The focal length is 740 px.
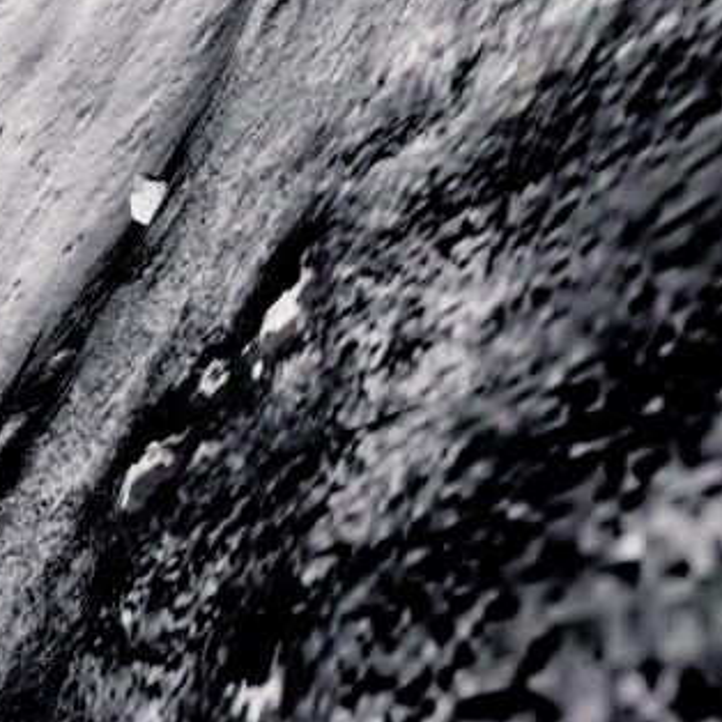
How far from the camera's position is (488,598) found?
2.51ft

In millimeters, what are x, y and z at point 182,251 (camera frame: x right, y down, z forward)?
(-664, -383, 2735)

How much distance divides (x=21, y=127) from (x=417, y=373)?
2093 inches

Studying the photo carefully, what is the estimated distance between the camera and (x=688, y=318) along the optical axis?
78cm

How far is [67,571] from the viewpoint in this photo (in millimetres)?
2047

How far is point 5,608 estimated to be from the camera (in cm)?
231

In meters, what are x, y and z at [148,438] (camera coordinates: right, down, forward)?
(-0.57, 0.21, 1.91)

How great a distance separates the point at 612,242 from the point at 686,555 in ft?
1.43

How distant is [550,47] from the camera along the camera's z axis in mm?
1320

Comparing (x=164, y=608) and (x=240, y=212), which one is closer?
(x=164, y=608)

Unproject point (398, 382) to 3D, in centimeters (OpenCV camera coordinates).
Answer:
(5, 4, 117)

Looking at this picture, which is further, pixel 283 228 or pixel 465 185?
pixel 283 228

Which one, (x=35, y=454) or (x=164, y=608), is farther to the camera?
(x=35, y=454)

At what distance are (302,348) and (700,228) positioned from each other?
82 cm

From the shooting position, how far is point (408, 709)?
76 cm

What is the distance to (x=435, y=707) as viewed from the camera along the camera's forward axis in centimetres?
73

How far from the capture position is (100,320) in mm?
3752

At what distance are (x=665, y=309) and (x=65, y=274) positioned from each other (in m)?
29.3

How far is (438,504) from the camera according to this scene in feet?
3.04

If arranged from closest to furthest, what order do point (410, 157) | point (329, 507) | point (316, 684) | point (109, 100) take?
point (316, 684) → point (329, 507) → point (410, 157) → point (109, 100)

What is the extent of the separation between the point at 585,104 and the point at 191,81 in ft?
86.3

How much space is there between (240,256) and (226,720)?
54.0 inches

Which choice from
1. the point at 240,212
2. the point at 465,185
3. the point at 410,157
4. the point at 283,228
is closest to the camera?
the point at 465,185
